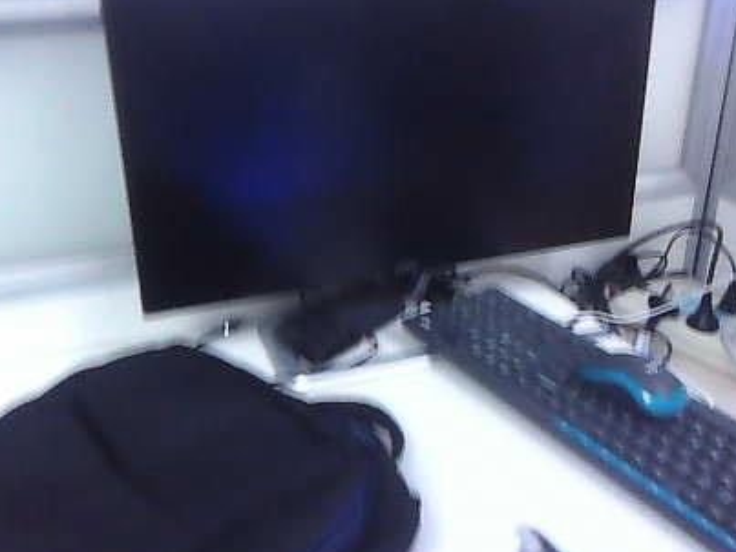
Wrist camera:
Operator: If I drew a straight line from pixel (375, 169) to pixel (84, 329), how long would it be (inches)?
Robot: 13.7 inches
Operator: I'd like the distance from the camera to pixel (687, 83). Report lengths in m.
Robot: 1.040 metres
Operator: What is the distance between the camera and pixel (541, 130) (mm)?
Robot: 835 millimetres
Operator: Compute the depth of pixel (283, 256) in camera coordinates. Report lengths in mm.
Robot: 805 millimetres
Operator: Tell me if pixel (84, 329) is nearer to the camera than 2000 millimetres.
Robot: yes
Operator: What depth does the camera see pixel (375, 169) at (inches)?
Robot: 31.2 inches
